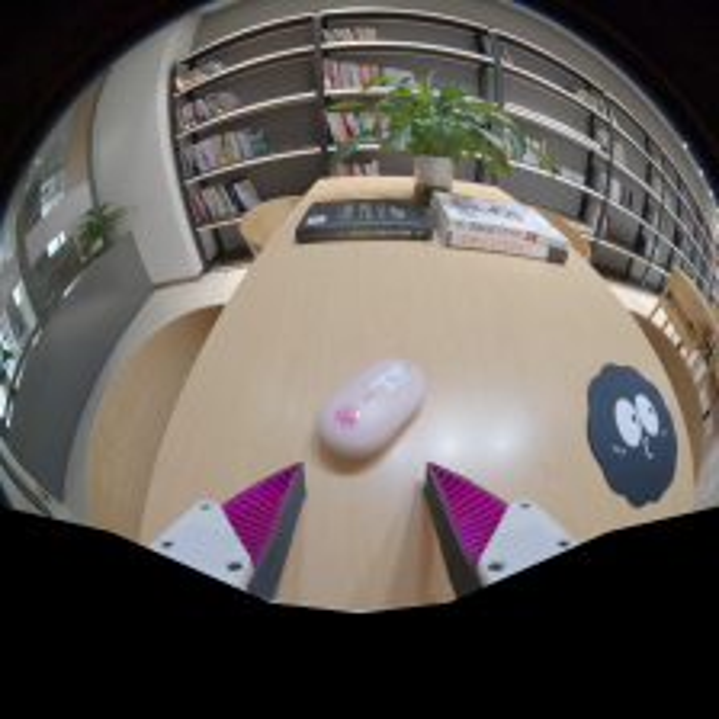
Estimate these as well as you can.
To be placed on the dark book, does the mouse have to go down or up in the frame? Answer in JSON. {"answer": "up"}
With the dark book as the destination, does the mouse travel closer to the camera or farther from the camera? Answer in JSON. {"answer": "farther"}
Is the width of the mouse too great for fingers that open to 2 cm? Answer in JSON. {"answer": true}
